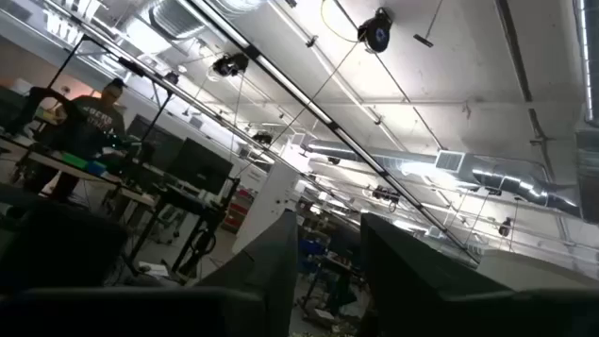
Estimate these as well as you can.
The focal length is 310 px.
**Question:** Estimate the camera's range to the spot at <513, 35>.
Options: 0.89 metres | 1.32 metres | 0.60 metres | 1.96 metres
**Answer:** 1.96 metres

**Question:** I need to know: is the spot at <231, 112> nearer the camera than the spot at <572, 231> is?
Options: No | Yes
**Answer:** No

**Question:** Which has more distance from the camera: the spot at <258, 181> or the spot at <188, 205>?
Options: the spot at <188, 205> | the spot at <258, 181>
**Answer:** the spot at <258, 181>

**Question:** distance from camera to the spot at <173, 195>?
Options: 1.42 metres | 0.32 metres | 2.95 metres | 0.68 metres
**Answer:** 2.95 metres

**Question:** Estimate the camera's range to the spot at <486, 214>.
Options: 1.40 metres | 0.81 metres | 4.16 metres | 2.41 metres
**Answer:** 4.16 metres

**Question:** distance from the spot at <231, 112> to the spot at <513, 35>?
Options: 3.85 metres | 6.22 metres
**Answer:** 3.85 metres

